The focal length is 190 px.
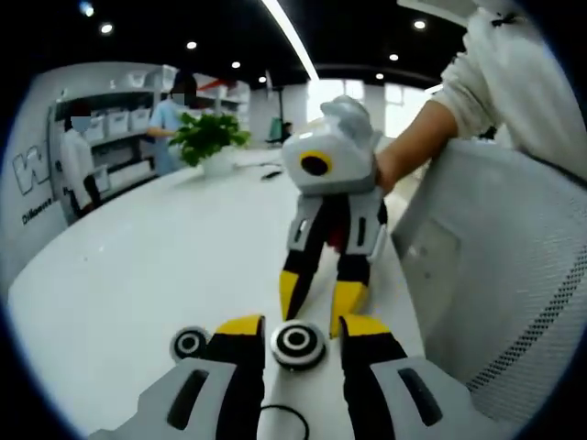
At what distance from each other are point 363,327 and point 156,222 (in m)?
0.480

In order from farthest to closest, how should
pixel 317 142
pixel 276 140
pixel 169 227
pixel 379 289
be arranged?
pixel 276 140
pixel 169 227
pixel 379 289
pixel 317 142

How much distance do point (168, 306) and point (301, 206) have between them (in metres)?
0.190

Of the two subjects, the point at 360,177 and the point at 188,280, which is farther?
the point at 188,280

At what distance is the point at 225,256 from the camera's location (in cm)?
26.3

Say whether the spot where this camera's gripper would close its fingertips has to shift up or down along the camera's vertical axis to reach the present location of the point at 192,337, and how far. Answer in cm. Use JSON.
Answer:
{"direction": "down", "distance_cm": 3.4}

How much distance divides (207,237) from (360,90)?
217.75 inches

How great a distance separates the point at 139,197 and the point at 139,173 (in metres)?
1.887

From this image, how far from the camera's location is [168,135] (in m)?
1.169

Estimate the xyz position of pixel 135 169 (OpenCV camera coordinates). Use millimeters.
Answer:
(-2052, -700, 1734)

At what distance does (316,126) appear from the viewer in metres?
0.142

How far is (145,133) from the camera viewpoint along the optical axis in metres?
1.596

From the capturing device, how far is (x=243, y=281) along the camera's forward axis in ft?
0.710

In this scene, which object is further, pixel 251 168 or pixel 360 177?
pixel 251 168

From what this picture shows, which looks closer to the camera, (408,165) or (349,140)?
(349,140)

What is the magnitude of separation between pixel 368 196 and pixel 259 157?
122.5 centimetres

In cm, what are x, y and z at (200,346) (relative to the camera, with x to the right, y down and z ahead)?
(-7.7, 9.5, 11.6)

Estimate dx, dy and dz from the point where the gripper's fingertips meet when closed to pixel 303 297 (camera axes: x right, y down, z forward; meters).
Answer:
(0.000, 0.010, 0.060)

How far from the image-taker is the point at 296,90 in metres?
4.434

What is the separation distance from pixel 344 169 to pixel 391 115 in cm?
550.2

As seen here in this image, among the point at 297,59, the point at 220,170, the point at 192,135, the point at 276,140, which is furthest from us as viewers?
the point at 297,59

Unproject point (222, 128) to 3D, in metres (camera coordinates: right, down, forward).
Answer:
(-0.299, -0.376, 0.656)

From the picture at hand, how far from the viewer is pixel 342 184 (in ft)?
0.539

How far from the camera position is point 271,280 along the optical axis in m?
0.219

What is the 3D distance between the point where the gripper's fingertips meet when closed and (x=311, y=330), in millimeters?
33

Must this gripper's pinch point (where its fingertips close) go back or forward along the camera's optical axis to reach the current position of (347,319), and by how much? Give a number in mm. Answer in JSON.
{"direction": "back", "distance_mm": 19}

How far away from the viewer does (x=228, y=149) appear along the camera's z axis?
2.485ft
